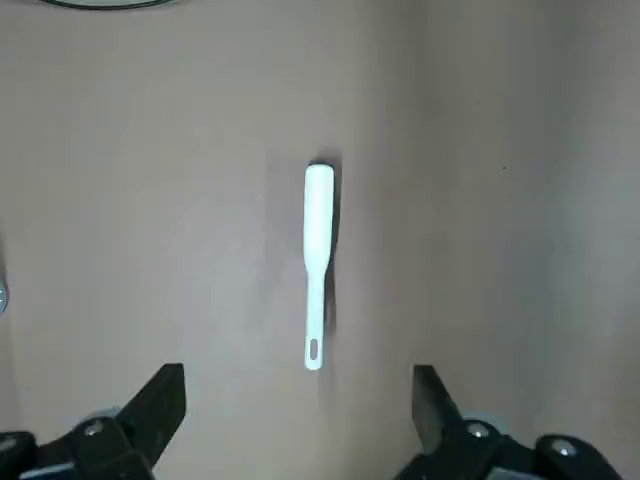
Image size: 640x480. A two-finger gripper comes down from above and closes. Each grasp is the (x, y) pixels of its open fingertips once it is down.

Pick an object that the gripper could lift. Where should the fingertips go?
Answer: [[298, 260], [335, 261]]

